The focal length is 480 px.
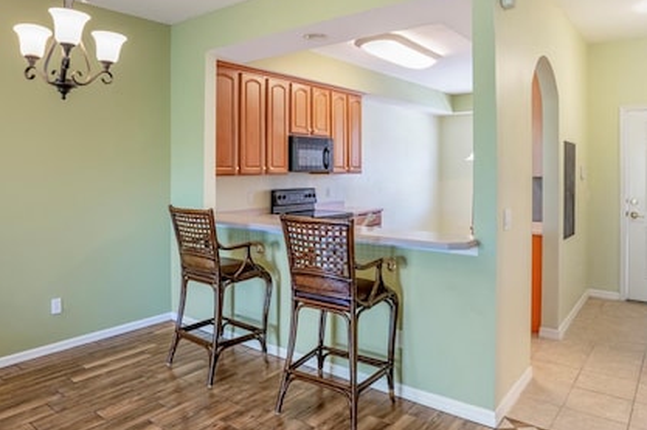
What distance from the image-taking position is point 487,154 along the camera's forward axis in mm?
2533

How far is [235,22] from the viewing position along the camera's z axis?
3.54 metres

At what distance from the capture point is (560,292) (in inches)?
159

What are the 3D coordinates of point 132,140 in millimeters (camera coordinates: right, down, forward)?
(-1582, -619, 3847)

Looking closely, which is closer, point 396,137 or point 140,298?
point 140,298

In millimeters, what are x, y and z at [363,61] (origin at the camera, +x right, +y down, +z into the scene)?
(444, -1733, 5331)

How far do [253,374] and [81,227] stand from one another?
68.0 inches

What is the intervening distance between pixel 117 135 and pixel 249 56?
1246 millimetres

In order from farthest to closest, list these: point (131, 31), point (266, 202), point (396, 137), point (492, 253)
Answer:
1. point (396, 137)
2. point (266, 202)
3. point (131, 31)
4. point (492, 253)

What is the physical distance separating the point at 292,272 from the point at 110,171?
1.99 metres

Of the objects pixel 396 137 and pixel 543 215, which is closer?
pixel 543 215

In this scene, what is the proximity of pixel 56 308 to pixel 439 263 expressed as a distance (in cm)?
274

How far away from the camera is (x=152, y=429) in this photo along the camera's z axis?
249cm

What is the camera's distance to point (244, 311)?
12.1ft

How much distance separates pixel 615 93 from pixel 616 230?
54.5 inches

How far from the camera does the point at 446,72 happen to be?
19.0ft

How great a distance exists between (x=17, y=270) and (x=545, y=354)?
379 centimetres

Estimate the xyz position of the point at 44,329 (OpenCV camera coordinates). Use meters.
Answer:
(-2.02, 0.82, 3.39)

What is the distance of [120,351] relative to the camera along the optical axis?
3.50 metres

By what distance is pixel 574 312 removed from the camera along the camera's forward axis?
15.0 ft

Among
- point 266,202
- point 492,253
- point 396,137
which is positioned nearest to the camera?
point 492,253

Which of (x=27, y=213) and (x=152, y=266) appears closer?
(x=27, y=213)

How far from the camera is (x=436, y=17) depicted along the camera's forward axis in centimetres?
297
